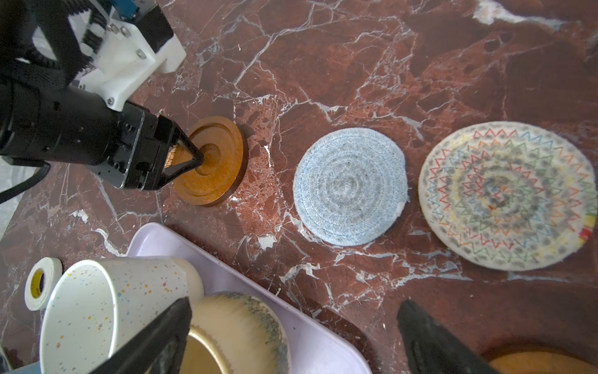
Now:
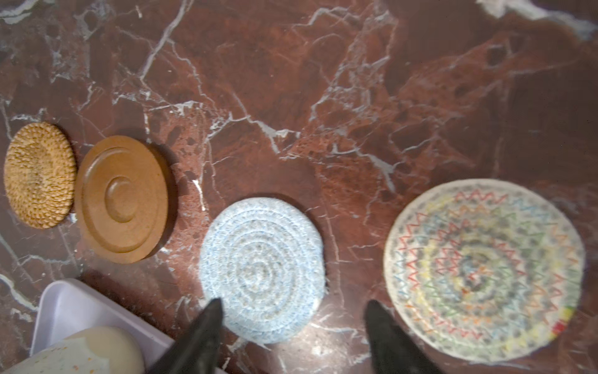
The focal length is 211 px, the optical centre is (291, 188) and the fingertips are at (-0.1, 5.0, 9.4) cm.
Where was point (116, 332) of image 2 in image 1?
[188, 262]
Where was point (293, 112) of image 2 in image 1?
[343, 94]
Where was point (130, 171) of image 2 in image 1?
[217, 139]
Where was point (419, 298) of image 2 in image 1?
[452, 216]
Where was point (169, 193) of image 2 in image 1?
[245, 153]
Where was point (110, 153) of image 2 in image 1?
[205, 128]
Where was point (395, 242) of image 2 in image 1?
[426, 172]
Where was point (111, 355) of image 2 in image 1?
[187, 271]
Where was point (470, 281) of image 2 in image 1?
[495, 199]
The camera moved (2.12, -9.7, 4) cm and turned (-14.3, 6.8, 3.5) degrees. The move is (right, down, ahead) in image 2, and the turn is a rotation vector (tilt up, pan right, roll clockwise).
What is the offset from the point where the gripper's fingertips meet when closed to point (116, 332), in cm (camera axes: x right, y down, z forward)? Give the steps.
In image 1: (188, 262)
Lens distortion: small
Corrected for the turn = (188, 262) rotated by (14.3, -6.8, -3.5) degrees = (166, 216)
Parallax in y = 216 − 332 = -116 px
Pixels from centre = 216 − 188 = 28 px
Depth = (focal length × move down − pixels from centre × move ahead) ÷ parallax = (211 × (-9.7) − 28 × 4) ÷ (-116) = (-2046.7 − 112) ÷ (-116) = -2158.7 ÷ (-116) = 18.6 cm
Right of the camera ≈ -15.4 cm
Down from the camera ≈ 11.9 cm
Offset = (right, down, depth) − fingertips = (-15.4, 11.9, 18.6) − (-0.1, 5.0, 9.4) = (-15.3, 6.9, 9.2) cm
Would the fingertips close on that exact spot? no
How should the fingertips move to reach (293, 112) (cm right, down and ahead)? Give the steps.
In image 1: (343, 94)
Lens distortion: small
Corrected for the turn = (343, 94) rotated by (14.3, -6.8, -3.5) degrees = (315, 22)
Parallax in y = 22 − 112 = -90 px
Pixels from centre = 22 − 188 = -166 px
Depth = (focal length × move down − pixels from centre × move ahead) ÷ parallax = (211 × (-9.7) − (-166) × 4) ÷ (-90) = (-2046.7 − (-664)) ÷ (-90) = -1382.7 ÷ (-90) = 15.4 cm
Right of the camera ≈ 0.2 cm
Down from the camera ≈ -5.2 cm
Offset = (right, down, depth) − fingertips = (0.2, -5.2, 15.4) − (-0.1, 5.0, 9.4) = (0.3, -10.2, 6.0) cm
Would the fingertips close on that exact spot? no
